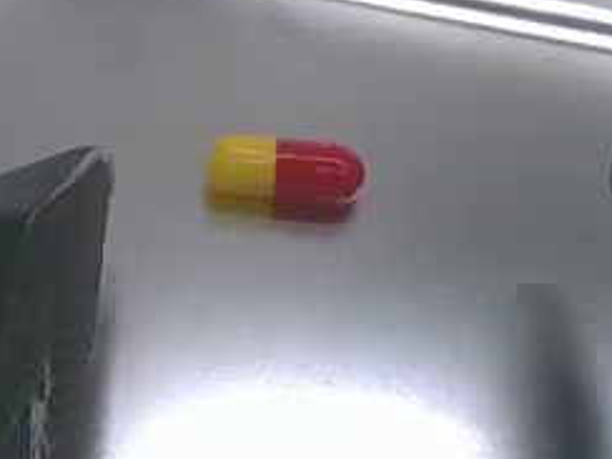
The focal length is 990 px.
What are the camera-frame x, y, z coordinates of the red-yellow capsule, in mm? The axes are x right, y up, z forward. (0, -10, 118)
